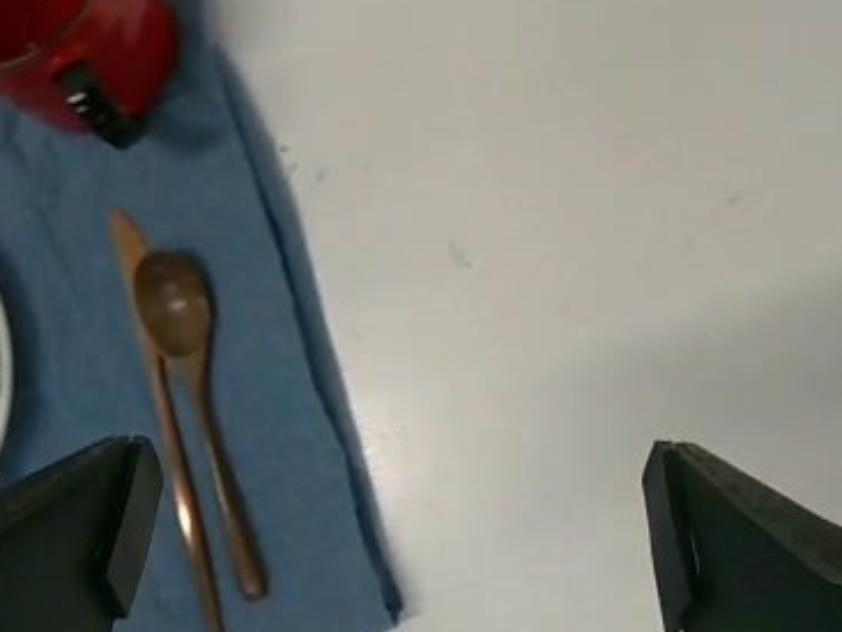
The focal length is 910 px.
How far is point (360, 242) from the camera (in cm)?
40.9
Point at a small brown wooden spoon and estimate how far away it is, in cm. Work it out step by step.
Location: (173, 302)
Edges: (161, 251), (247, 595)
Span in pixels = √((247 − 161)² + (595 − 251)²) = 355 px
Physical span ≈ 15.7 cm
Distance from the camera = focal length × physical span ÷ span in pixels = 910 × 15.7 ÷ 355 = 40.2 cm
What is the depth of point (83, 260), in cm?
41.9
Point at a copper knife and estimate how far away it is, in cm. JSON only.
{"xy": [127, 237], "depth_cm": 41.6}
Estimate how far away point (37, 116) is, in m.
0.403
